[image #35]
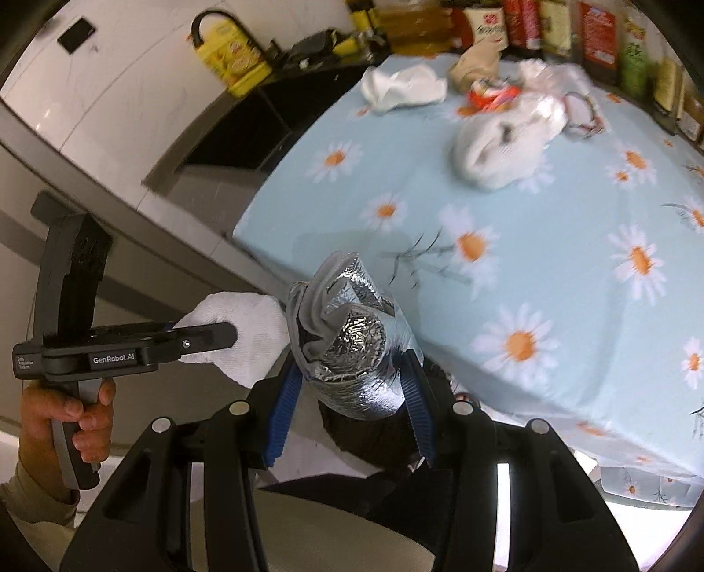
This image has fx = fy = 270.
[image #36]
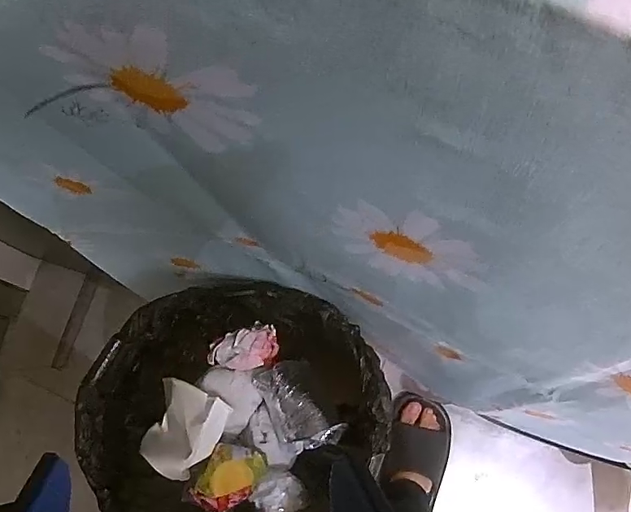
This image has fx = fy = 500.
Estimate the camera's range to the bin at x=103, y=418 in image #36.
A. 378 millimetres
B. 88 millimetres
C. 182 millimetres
A
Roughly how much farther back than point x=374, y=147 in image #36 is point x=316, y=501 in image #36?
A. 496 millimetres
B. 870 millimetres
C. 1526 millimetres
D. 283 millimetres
D
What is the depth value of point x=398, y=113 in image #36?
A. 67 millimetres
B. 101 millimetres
B
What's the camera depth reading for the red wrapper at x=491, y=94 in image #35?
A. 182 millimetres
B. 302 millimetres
A
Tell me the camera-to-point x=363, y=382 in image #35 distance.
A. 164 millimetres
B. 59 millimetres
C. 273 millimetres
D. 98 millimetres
D
